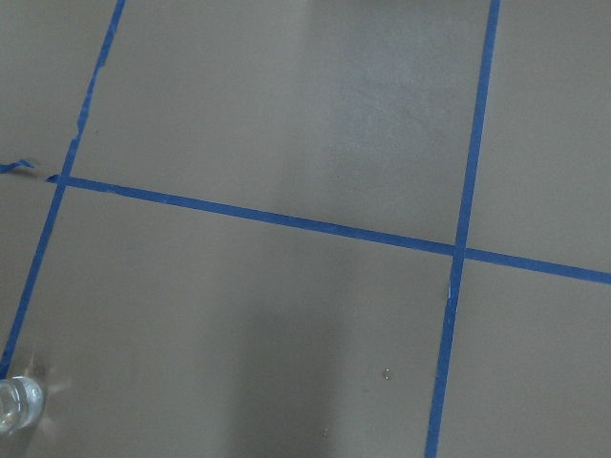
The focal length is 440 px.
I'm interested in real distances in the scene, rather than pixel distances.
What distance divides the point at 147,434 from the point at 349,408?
0.603ft

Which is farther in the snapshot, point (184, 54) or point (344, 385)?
point (184, 54)

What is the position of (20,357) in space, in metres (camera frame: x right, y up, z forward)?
(-0.274, -0.124, 0.421)

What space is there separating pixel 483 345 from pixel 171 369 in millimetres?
283

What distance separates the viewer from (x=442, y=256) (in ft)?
1.338

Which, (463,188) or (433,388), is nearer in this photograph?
(433,388)

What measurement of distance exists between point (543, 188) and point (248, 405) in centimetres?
33.7

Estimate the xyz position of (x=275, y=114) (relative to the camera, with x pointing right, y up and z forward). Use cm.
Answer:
(-3.2, 11.6, 44.9)

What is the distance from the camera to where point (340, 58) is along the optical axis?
17.93 inches

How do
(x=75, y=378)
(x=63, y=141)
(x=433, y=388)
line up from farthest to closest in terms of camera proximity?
(x=63, y=141), (x=75, y=378), (x=433, y=388)

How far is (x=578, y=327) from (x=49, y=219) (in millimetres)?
511

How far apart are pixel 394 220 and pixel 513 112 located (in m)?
0.159

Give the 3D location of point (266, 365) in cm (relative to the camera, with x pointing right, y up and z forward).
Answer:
(-3.6, -12.6, 40.1)

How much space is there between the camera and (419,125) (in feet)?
1.425

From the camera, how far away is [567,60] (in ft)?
1.427

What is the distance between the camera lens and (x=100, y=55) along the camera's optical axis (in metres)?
0.479

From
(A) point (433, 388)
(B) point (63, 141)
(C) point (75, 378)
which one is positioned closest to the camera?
(A) point (433, 388)

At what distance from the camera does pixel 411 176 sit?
42.5 cm

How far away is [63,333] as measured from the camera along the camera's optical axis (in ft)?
1.386

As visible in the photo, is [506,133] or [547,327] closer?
[547,327]

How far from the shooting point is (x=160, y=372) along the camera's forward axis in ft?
1.338

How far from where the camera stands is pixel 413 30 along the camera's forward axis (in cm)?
45.5

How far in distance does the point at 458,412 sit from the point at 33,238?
0.437 metres
